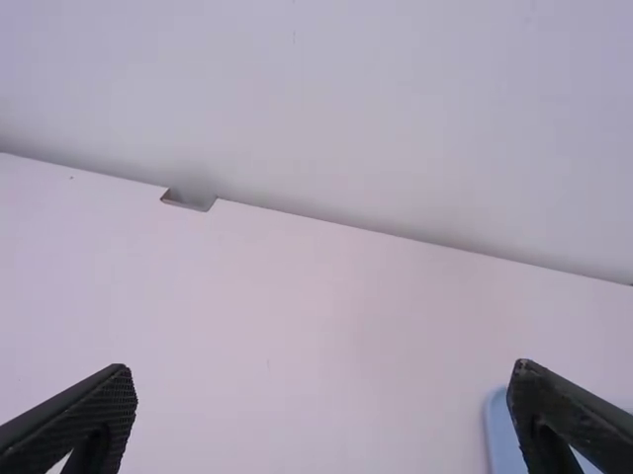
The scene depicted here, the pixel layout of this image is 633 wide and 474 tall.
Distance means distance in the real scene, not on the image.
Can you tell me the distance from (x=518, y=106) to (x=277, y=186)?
28.0cm

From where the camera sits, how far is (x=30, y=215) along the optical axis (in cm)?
43.4

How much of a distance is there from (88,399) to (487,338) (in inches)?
14.80

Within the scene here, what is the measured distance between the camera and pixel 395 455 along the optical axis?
0.290 meters

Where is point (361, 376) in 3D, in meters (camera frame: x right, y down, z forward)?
(0.038, 0.117, 0.335)

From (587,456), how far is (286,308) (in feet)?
1.060

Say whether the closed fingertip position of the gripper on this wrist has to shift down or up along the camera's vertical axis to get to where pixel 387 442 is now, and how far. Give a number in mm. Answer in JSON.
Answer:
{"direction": "down", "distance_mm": 120}

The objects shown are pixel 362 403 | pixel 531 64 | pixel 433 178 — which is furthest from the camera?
pixel 433 178

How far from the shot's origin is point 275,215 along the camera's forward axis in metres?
0.484

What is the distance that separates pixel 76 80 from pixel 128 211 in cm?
16.6

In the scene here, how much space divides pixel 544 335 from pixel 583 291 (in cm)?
10.0

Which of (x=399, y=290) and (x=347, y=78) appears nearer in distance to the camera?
(x=347, y=78)

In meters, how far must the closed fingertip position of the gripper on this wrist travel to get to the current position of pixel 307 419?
0.233

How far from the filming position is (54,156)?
21.15 inches

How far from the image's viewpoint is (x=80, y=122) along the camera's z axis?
493mm

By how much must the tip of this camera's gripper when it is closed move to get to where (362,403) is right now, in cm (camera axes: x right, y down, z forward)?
(3.6, 9.8, 22.3)

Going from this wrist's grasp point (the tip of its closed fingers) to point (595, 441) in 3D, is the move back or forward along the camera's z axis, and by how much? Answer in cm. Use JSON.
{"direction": "back", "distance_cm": 2.9}

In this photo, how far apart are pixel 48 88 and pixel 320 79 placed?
340 mm

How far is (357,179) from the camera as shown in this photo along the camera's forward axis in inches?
18.20

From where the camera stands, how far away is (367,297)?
403 millimetres

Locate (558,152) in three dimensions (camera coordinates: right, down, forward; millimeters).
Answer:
(246, -91, 393)

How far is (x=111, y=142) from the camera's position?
502mm

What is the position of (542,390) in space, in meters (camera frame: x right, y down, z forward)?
(0.047, 0.031, 0.080)

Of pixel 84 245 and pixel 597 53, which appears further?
pixel 84 245

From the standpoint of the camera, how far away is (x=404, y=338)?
37.0cm

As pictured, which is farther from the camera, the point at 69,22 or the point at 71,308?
the point at 69,22

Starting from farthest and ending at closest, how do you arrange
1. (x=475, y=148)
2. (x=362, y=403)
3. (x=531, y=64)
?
(x=475, y=148) > (x=531, y=64) > (x=362, y=403)
